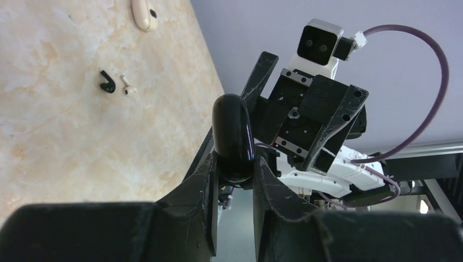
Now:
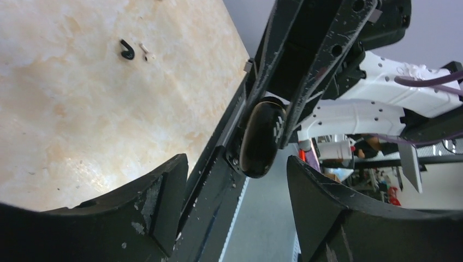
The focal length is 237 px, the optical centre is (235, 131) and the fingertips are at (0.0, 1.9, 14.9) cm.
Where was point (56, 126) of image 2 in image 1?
[12, 171]
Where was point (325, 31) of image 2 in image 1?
[336, 106]
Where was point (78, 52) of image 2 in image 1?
[51, 82]
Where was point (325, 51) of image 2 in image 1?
[338, 116]
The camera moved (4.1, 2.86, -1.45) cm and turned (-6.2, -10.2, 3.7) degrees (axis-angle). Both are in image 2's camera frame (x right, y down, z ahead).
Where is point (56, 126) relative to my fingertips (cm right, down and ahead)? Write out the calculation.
Same point in image 1: (12, 171)
Lens distortion: small
Corrected for the turn = (12, 171) rotated by (6.2, 10.2, -3.7) degrees = (85, 152)
Shift in x = 85 - 56 = 29 px
Pixels from centre = 85 - 235 = -150 px
Depth = (focal length · move right - pixels from centre · move ahead) / shift = (237 · 4.1 - (-150) · (-1.45)) / 29 = (971.7 - 217.5) / 29 = 754.2 / 29 = 26.0 cm
Right of the camera ≈ -19.9 cm
Down from the camera ≈ -0.5 cm
Offset = (right, down, depth) - fingertips = (-19.9, -0.5, 26.0) - (0.0, 1.9, 14.9) = (-19.9, -2.4, 11.1) cm
Between the fingers? no
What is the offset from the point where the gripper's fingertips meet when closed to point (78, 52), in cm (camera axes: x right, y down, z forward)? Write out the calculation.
Same point in image 1: (51, 82)
Lens distortion: small
Corrected for the turn = (51, 82) rotated by (6.2, 10.2, -3.7) degrees = (104, 71)
Shift in x = 104 - 78 = 26 px
Pixels from centre = 104 - 235 = -131 px
Depth = (focal length · move right - pixels from centre · move ahead) / shift = (237 · 4.1 - (-131) · (-1.45)) / 26 = (971.7 - 189.95) / 26 = 781.75 / 26 = 30.1 cm
Right of the camera ≈ -20.2 cm
Down from the camera ≈ -10.1 cm
Offset = (right, down, depth) - fingertips = (-20.2, -10.1, 30.1) - (0.0, 1.9, 14.9) = (-20.2, -12.0, 15.2) cm
Between the fingers? no
